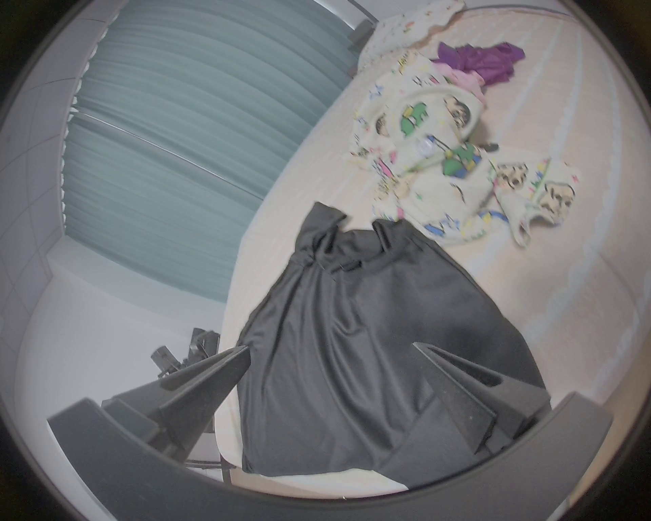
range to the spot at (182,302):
1.899 m.
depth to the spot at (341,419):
0.160 m.
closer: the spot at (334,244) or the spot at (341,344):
The spot at (341,344).
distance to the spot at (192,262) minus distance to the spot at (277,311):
1.408 m.
